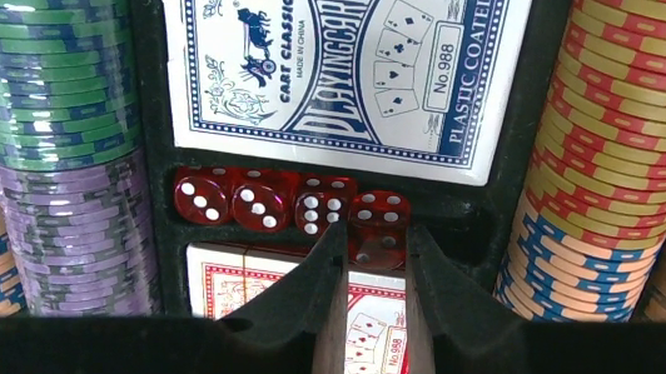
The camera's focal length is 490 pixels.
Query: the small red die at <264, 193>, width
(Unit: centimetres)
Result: about 1.8 cm
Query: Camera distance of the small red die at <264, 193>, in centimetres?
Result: about 14.7 cm
